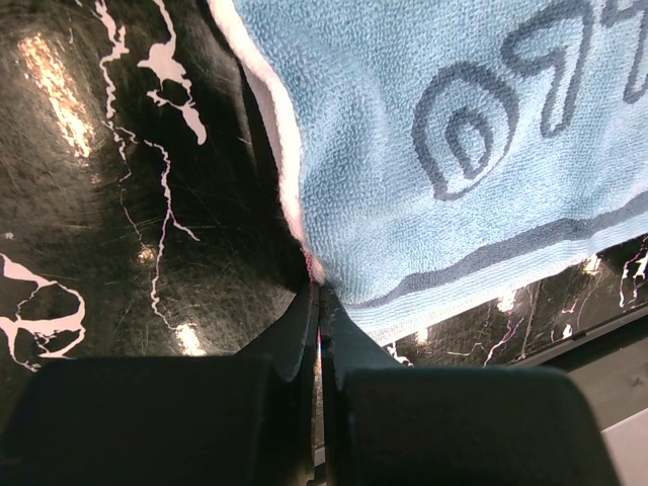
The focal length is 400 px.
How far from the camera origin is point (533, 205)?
0.159 m

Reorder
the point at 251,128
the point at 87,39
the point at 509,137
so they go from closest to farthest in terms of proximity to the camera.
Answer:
the point at 87,39 → the point at 251,128 → the point at 509,137

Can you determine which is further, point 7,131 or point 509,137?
point 509,137

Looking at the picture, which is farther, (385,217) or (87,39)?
(385,217)

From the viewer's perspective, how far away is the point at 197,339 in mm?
148

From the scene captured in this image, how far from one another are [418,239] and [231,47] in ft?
0.292

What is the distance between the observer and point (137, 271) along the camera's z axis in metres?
0.126

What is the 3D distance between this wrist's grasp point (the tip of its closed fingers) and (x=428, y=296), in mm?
47

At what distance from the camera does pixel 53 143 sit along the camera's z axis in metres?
0.100

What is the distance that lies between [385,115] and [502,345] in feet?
0.546

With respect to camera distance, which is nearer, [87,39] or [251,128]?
[87,39]

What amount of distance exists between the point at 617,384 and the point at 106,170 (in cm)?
37.8

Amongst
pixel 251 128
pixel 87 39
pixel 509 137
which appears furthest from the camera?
pixel 509 137

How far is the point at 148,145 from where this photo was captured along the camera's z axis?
0.108 metres

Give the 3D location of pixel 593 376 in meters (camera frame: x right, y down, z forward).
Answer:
(0.198, 0.095, 0.288)

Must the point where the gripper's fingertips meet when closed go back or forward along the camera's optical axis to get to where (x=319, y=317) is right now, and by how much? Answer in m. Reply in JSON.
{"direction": "back", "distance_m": 0.038}

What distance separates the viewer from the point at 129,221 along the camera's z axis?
11.6 centimetres

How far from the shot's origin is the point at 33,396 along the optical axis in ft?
0.108

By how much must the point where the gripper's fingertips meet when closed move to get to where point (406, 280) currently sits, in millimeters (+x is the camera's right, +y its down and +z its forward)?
(34, -6, 6)

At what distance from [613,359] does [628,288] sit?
7.6 cm

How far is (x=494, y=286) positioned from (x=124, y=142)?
6.04 inches

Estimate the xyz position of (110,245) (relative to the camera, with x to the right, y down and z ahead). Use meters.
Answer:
(-0.065, 0.000, 0.118)

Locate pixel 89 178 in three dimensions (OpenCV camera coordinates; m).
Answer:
(-0.064, -0.019, 0.107)

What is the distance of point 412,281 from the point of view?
0.516ft

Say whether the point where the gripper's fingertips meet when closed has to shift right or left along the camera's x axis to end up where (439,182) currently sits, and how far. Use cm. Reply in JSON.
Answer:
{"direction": "right", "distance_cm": 4.1}

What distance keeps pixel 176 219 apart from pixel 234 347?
61 mm

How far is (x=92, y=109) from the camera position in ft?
0.324
